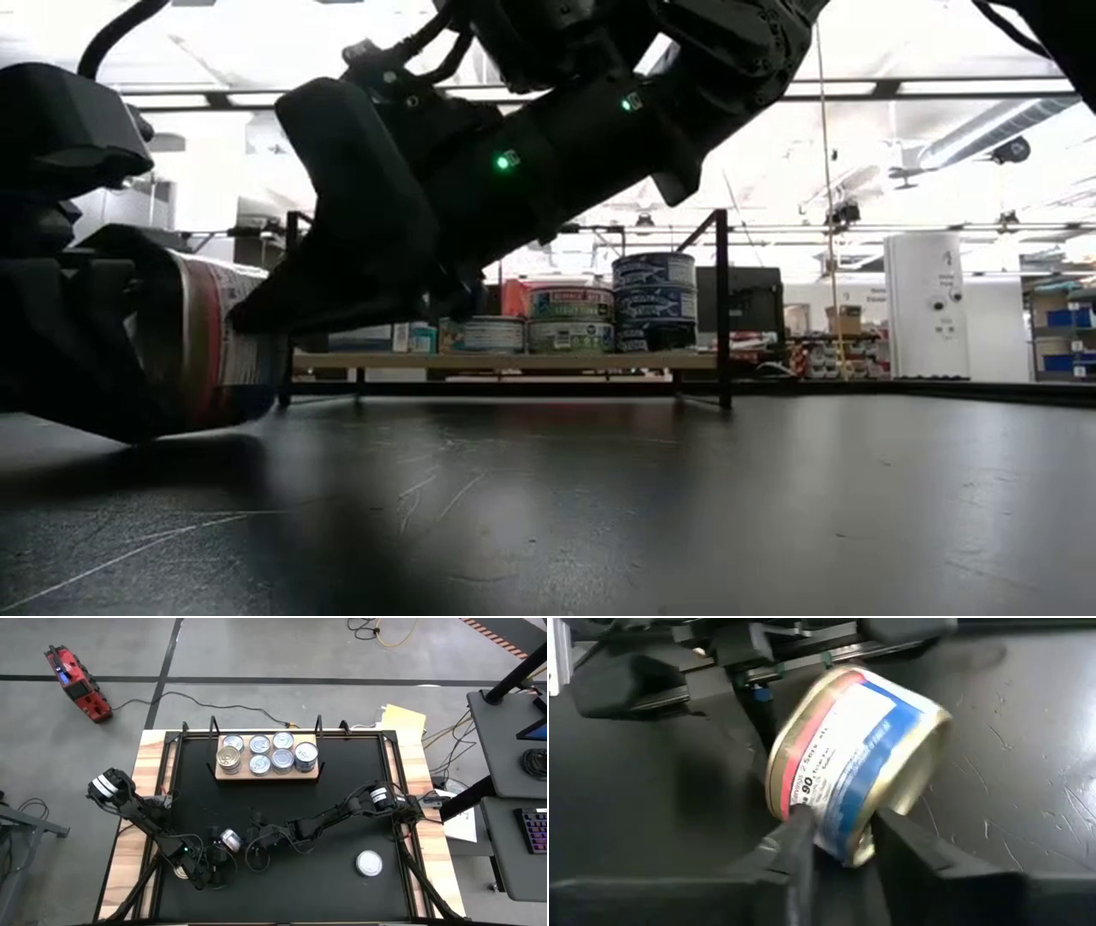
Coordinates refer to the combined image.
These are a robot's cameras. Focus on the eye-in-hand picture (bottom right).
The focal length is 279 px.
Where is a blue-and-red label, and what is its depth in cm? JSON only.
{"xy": [847, 747], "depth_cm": 10.4}
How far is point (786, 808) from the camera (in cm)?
11.7
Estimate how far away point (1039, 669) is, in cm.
27.2
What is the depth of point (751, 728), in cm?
14.2
